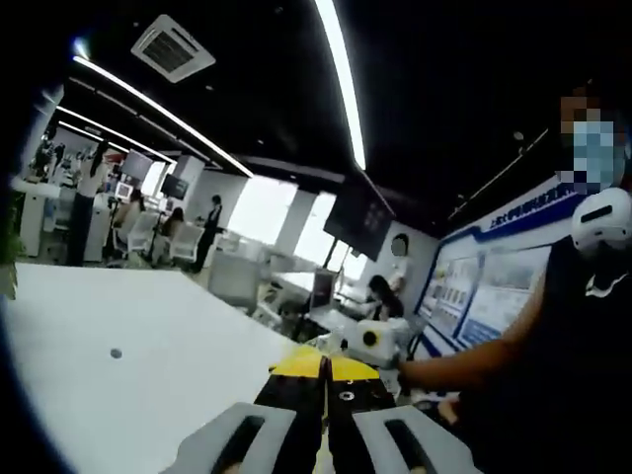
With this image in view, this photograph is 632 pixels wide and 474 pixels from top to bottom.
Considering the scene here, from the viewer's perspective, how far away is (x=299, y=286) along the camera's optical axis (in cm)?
226.2

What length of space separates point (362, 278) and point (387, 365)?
4390 millimetres

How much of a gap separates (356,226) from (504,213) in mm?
2144

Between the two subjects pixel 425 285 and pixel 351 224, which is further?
pixel 425 285

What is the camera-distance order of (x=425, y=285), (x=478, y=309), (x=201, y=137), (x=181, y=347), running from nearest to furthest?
(x=181, y=347) → (x=478, y=309) → (x=201, y=137) → (x=425, y=285)

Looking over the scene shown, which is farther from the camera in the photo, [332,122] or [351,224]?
[332,122]

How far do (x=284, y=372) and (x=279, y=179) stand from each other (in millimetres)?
5786

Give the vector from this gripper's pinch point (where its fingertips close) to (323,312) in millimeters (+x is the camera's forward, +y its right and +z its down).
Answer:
(1045, -17, 267)

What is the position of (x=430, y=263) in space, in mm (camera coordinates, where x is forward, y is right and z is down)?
(4411, 2373, 145)

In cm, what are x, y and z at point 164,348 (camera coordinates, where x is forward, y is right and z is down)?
(43.6, -48.1, 27.0)

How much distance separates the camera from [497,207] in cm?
202.0

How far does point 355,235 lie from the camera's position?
3.484 feet

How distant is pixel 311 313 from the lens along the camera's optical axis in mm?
1022

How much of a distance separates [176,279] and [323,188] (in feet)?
14.885

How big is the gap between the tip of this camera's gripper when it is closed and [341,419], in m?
0.071

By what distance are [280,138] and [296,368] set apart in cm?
411.6

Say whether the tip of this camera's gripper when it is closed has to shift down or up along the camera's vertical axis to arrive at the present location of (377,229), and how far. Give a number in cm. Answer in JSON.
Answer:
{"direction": "up", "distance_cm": 21.4}

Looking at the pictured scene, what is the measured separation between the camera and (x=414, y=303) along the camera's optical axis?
429.6 cm

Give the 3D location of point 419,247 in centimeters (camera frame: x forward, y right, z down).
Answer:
(452.9, 214.0, -21.9)

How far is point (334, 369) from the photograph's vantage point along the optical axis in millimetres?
87

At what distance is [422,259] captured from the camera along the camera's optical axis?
446.4 centimetres

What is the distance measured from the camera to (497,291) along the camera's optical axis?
1495mm

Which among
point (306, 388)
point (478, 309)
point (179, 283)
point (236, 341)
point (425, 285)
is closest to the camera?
point (306, 388)

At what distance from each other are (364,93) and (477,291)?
2.537 metres

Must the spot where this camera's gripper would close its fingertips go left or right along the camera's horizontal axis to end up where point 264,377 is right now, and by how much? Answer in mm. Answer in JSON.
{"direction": "left", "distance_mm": 194}

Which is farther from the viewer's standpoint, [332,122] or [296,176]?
[296,176]

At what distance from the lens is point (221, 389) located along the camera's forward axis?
41.9 cm
